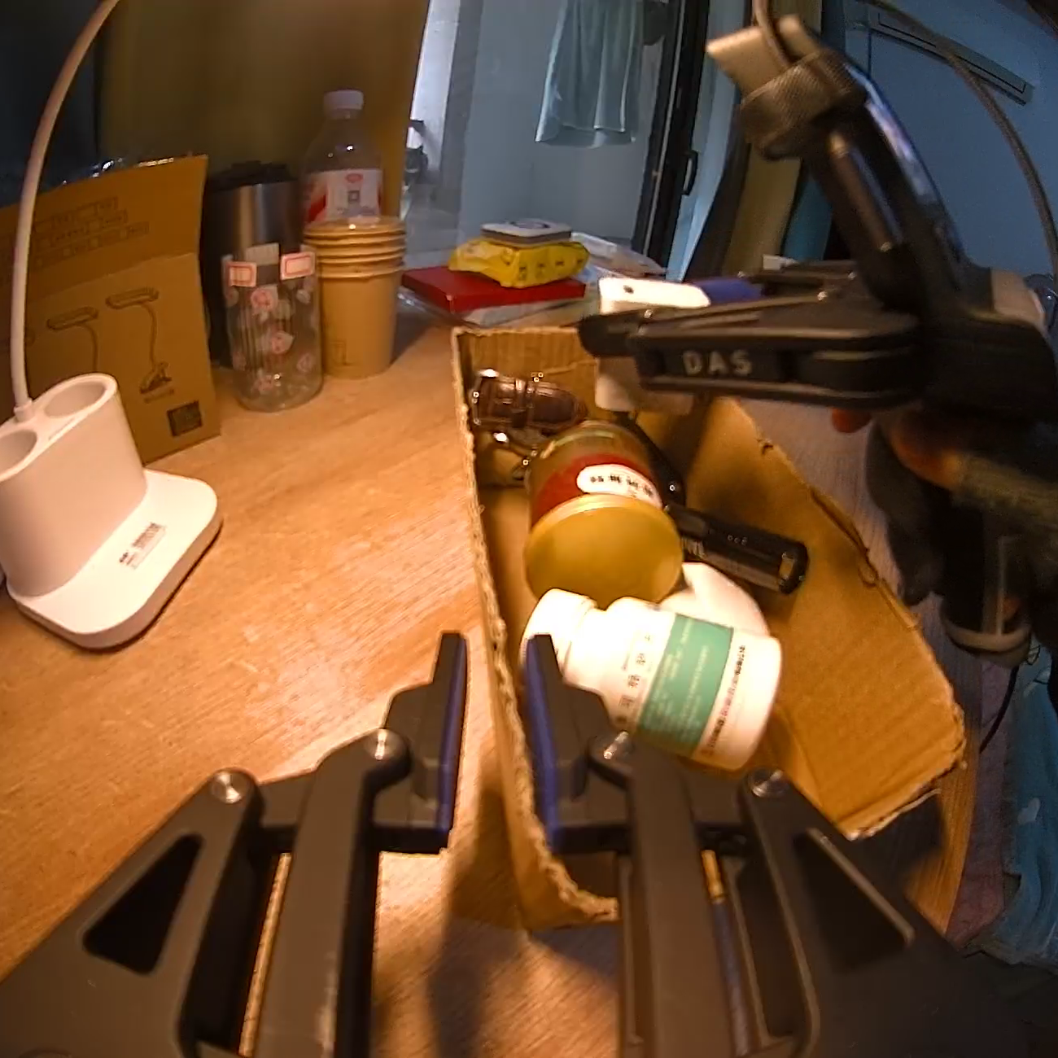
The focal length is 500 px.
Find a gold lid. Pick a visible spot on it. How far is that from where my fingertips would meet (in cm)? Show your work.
Where the fingertips would meet: pixel (489, 654), depth: about 13.1 cm
Gold lid: pixel (608, 548), depth: about 15.1 cm
Ahead = object depth - fingertip depth = 15.1 - 13.1 = 2.0 cm
Right of the fingertips: about 3.7 cm
Down from the fingertips: about -2.7 cm
Straight-line distance = sqrt(ahead^2 + right^2 + down^2) = sqrt(2.0^2 + 3.7^2 + (-2.7)^2) = 5.0 cm
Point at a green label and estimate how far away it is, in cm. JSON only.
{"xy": [685, 684], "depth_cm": 12.0}
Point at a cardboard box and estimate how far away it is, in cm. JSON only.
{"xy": [115, 299], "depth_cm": 18.4}
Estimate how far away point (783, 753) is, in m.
0.147
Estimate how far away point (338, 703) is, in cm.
15.8
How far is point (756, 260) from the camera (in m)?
0.956
